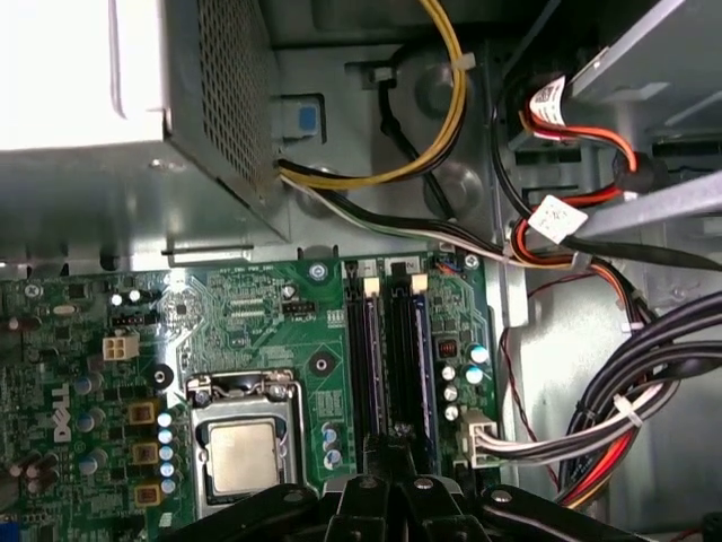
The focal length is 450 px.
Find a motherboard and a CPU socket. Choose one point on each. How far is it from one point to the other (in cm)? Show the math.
Motherboard: pixel (172, 394), depth ≈ 20.6 cm
CPU socket: pixel (246, 414), depth ≈ 20.2 cm
Difference across the image ≈ 3.7 cm
Depth difference = 20.6 − 20.2 = 0.4 cm
Total distance = √(difference across the image² + depth difference²) = √(3.7² + 0.4²) = 3.7 cm
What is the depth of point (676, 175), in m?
0.224
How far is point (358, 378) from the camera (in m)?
0.205
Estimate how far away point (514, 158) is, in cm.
22.2
